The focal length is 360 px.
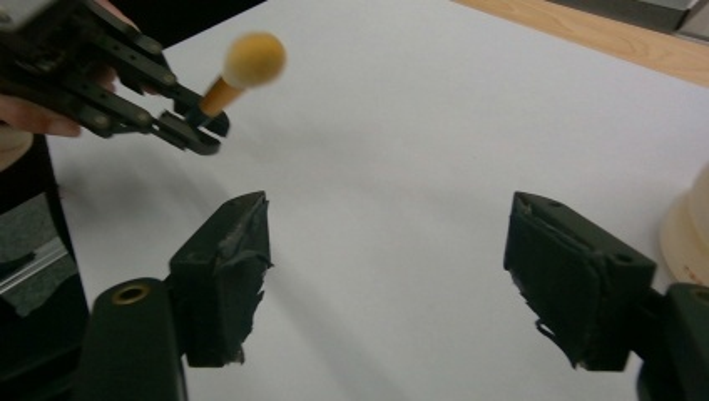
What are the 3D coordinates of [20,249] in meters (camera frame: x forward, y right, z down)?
(1.102, -1.015, 0.152)

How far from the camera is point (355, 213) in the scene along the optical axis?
28.8 centimetres

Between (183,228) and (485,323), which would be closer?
(485,323)

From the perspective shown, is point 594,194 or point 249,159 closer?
point 594,194

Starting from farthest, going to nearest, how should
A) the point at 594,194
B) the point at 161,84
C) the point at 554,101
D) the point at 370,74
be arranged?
the point at 370,74
the point at 554,101
the point at 594,194
the point at 161,84

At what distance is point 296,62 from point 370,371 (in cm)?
35.5

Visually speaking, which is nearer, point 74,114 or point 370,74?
point 74,114

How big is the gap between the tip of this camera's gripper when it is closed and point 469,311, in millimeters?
146

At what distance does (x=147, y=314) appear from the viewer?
6.1cm

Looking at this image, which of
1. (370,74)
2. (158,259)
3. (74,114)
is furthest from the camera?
(370,74)

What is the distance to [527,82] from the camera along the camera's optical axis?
1.136ft

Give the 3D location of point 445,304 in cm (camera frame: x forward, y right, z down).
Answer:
(23.3, 5.9, 6.7)

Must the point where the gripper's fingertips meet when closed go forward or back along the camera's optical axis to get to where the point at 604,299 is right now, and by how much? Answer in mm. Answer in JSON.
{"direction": "back", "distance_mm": 45}

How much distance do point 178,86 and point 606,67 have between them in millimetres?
371

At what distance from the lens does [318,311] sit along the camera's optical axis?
24.4 cm

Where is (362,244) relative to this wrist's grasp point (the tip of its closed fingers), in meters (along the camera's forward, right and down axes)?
(0.157, -0.003, 0.027)

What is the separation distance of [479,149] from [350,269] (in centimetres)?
15.0

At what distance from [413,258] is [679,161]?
0.693ft

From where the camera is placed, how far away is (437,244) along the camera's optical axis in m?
0.259

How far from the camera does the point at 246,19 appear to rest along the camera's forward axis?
524 mm

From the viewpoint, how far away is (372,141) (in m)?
0.334

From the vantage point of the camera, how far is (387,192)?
0.295 metres

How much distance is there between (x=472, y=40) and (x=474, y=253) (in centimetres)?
26.6

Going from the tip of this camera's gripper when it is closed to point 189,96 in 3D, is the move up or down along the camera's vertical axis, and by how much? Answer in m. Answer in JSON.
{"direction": "up", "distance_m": 0.075}

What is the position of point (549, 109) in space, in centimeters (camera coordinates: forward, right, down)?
(32.1, 17.3, -8.0)

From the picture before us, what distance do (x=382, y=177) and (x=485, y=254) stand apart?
0.342ft

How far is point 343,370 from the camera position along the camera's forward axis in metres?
0.219
